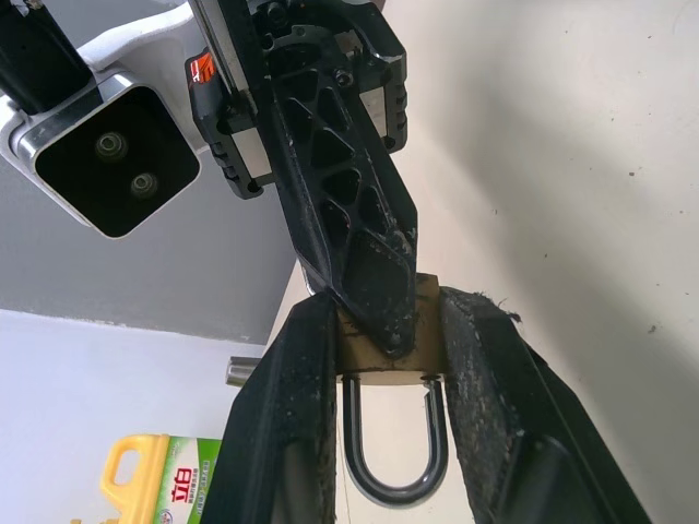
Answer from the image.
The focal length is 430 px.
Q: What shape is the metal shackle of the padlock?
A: The shackle is shaped like a letter U.
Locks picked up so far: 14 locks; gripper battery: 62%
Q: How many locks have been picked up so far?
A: 14 locks have been picked up so far.
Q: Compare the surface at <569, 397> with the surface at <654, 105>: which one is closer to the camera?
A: the surface at <569, 397>
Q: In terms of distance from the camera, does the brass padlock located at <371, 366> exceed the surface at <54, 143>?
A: nope
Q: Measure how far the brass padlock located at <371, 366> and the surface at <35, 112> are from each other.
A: approx. 11.9 centimetres
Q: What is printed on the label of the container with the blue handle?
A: The container's handle is yellow, not blue, and its label shows red Chinese characters.
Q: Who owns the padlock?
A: Can't tell from the photo.
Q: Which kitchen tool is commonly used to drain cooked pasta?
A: A colander is commonly used to drain cooked pasta.
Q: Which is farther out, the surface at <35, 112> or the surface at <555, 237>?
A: the surface at <555, 237>
